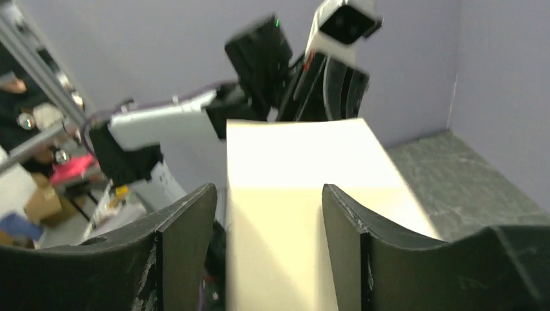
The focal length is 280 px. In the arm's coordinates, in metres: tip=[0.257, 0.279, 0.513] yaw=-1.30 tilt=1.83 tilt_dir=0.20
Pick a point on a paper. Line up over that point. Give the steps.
Paper: pixel (287, 158)
Going straight down, the gripper lands at: (273, 201)
Offset right in the image: about 0.008 m
Offset up in the image: about 0.035 m
Image right, in the arm's axes = (cos(yaw), sin(yaw)) = (cos(-1.30), sin(-1.30)) = (0.267, -0.964)
Image up, in the arm's axes = (-sin(yaw), cos(yaw)) = (0.964, 0.267)
Move = offset right * image right + offset up * image up = 0.008 * (0.267, -0.964) + 0.035 * (0.964, 0.267) = (0.036, 0.002) m
Target = tip + move = (0.257, 0.279) + (0.036, 0.002) = (0.293, 0.281) m
Length of the move = sqrt(0.036^2 + 0.002^2) = 0.036 m
Lined up before the move (within 0.02 m)? 0.036 >= 0.02, so no
